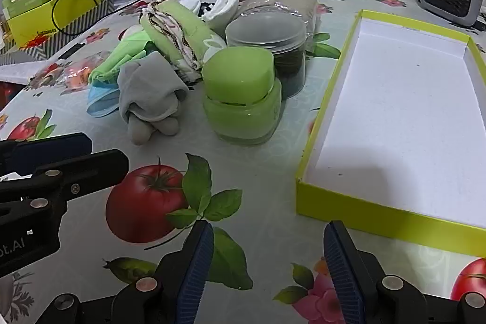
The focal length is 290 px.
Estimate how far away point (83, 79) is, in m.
0.308
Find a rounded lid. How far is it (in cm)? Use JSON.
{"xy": [238, 76], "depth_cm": 18.2}
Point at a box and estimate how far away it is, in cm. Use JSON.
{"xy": [81, 2], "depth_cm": 48.9}
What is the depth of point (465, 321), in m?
0.054
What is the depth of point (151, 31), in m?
0.271
